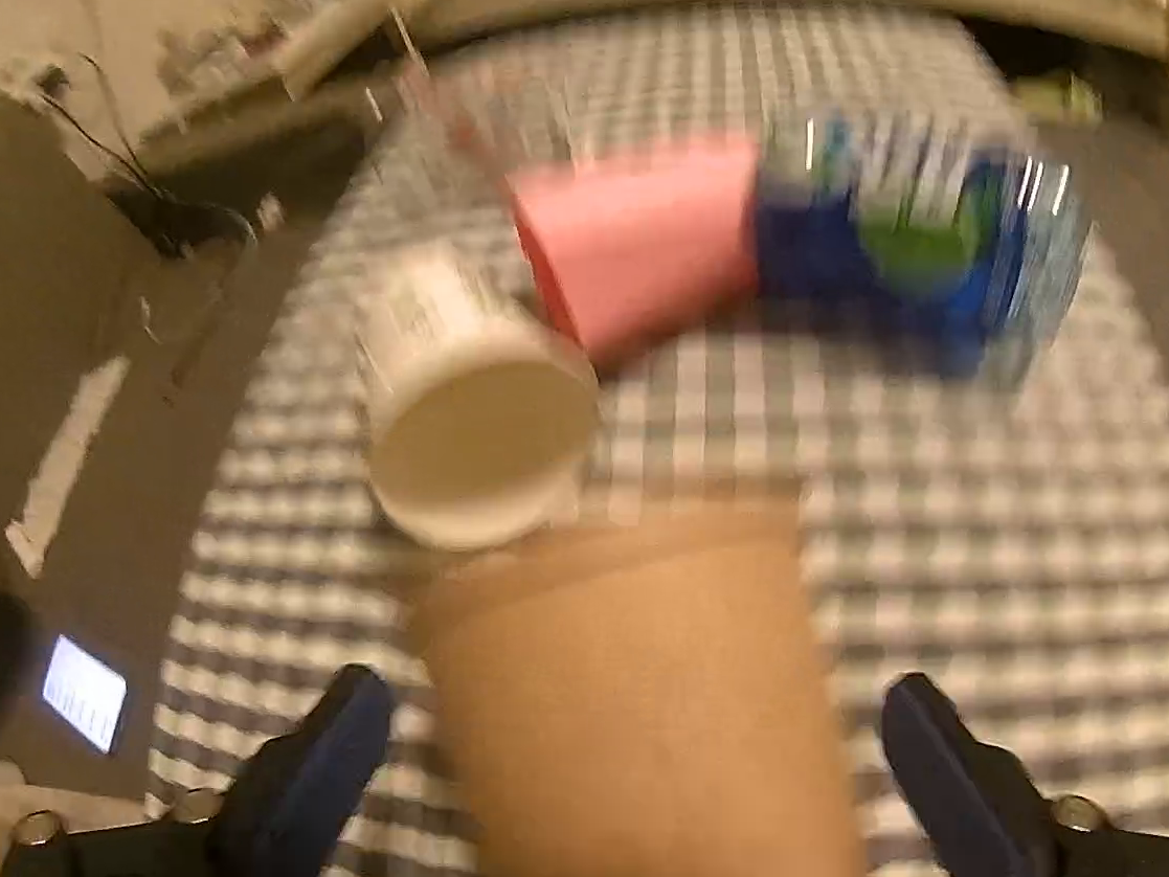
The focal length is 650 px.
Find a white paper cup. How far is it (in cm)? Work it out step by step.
Location: (484, 408)
Endpoints: (368, 405), (596, 384)
Span in the image = √((596 - 368)² + (405 - 384)²) = 229 px
Physical span ≈ 6.0 cm
Distance from the camera = focal length · physical span / span in the image = 650 · 6.0 / 229 = 17.0 cm
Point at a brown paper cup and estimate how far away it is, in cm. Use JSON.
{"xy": [641, 734], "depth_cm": 9.4}
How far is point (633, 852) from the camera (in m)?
0.09
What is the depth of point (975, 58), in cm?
30.6
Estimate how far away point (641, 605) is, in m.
0.10
